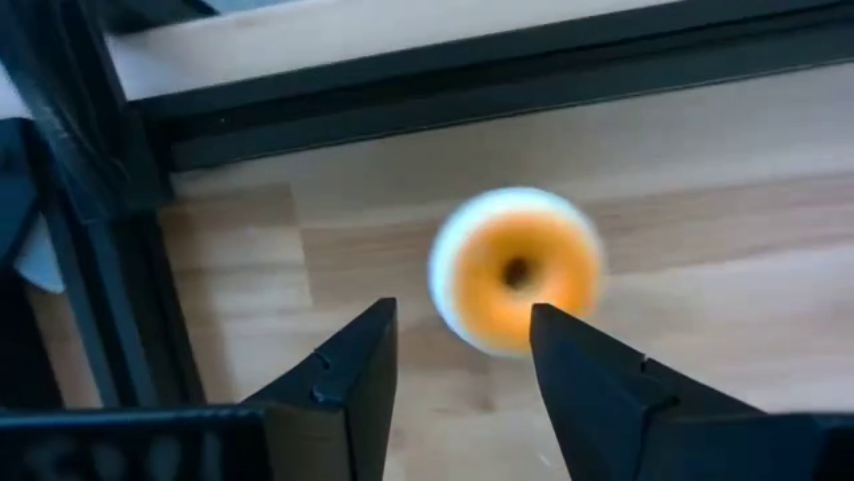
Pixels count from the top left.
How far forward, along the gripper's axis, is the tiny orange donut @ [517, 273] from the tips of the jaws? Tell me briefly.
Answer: Still 3.9 cm.
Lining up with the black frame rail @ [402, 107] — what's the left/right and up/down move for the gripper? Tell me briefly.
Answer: Shift it 2.1 cm to the left and 4.9 cm up.
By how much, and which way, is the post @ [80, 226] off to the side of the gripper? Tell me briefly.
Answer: 13.7 cm to the left or so.
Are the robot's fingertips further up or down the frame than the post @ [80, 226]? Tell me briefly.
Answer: In the frame, the robot's fingertips appear further down.
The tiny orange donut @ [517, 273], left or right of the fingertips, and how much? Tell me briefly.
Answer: 1.9 cm to the right, roughly.
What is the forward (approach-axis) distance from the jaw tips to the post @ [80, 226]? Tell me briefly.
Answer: 5.1 cm.
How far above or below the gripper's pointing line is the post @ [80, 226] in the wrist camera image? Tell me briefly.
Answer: Looks like 0.9 cm up.
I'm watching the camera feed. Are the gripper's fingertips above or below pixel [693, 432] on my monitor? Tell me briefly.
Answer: In the picture, the gripper's fingertips are above pixel [693, 432].
